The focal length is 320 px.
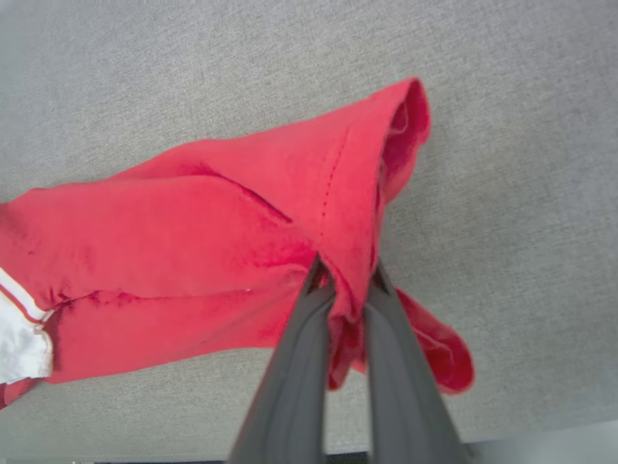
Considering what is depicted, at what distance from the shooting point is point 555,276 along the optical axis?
0.146 m

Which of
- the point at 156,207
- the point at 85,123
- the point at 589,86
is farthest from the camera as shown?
the point at 85,123

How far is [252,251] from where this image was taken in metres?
0.182

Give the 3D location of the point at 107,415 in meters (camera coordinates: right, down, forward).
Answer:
(-0.161, 0.147, 0.264)

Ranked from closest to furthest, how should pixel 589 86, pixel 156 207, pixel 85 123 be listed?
pixel 589 86, pixel 156 207, pixel 85 123

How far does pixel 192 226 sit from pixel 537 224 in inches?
7.54

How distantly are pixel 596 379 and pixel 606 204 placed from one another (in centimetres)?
8.7

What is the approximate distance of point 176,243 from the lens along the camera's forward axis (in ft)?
0.658

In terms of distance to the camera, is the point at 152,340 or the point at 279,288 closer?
the point at 279,288

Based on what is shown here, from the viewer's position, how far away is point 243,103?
0.684ft

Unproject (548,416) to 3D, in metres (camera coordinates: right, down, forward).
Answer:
(0.122, 0.095, 0.145)

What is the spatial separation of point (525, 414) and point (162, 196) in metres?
0.239

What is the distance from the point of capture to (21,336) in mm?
256

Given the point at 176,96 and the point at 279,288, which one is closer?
the point at 279,288

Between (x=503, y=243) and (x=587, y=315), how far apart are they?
0.174 feet

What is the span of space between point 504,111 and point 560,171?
4.2 centimetres

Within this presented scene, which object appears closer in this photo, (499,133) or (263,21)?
(499,133)

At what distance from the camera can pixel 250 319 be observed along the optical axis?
20.2cm

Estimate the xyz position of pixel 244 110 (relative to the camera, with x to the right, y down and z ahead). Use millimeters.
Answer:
(-41, -79, 208)

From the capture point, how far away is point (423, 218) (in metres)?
0.168

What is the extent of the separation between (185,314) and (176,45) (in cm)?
19.1

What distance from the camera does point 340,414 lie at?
0.623ft

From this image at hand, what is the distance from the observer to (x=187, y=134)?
22.3 centimetres
